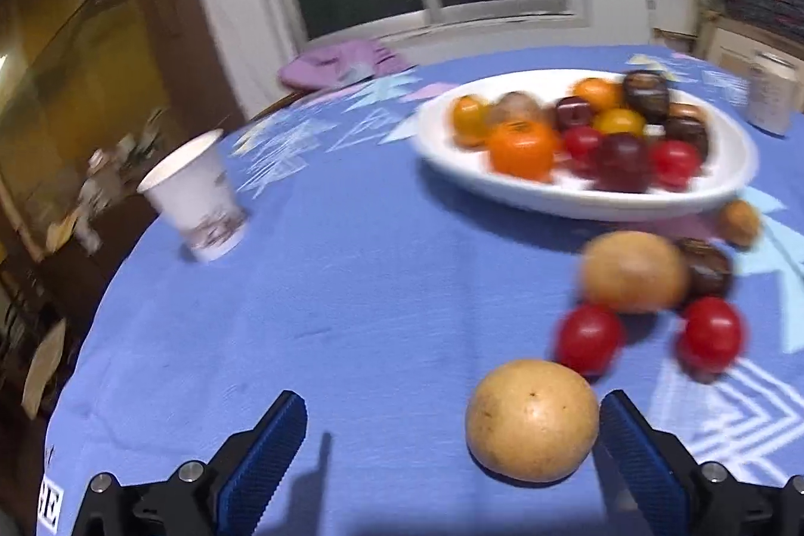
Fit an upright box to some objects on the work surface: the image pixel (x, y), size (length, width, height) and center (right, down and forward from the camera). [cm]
yellow potato: [527, 420], [4.0, 3.4, 3.0], [4.1, 5.2, 10.4] cm
yellow potato: [625, 272], [4.5, 2.2, 4.3], [8.9, 1.0, 12.2] cm

